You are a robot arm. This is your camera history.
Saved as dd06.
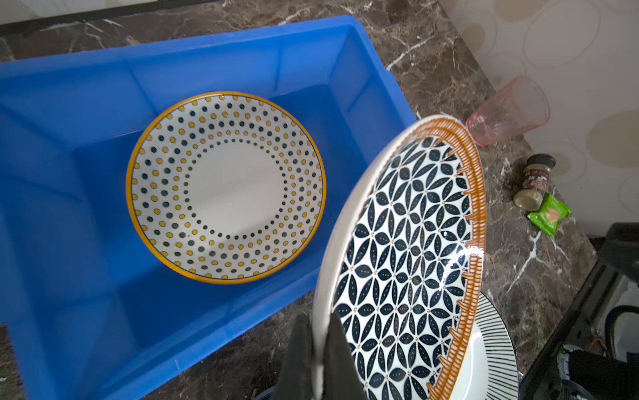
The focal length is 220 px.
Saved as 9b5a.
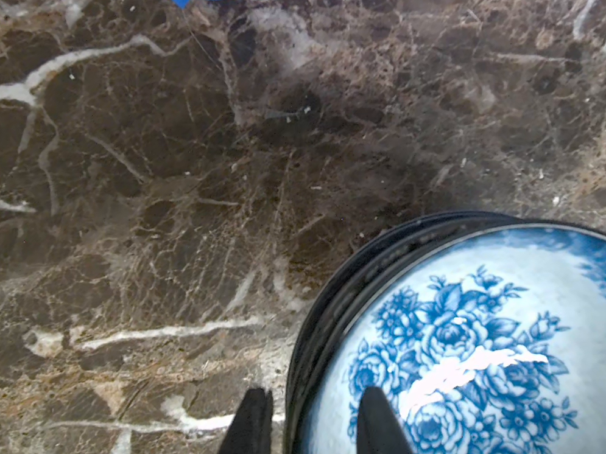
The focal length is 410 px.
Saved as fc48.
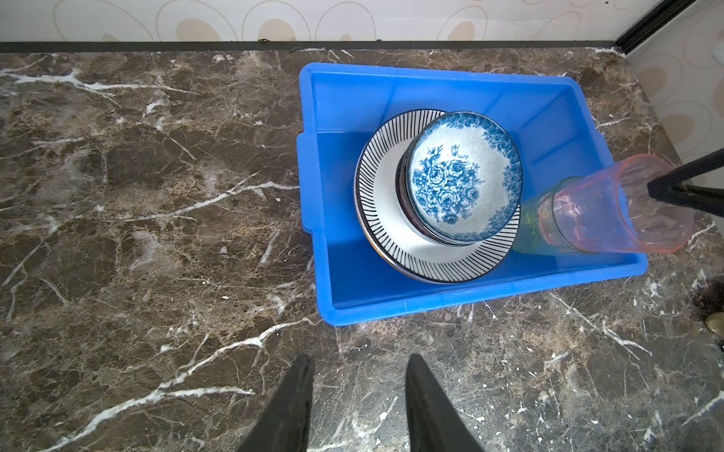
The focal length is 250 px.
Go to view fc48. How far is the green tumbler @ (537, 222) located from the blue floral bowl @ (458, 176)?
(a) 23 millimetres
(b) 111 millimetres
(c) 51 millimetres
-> b
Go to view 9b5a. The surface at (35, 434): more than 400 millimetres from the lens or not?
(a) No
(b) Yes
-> a
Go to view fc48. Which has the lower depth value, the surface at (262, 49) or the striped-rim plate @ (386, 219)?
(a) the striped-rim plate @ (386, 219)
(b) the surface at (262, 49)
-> a
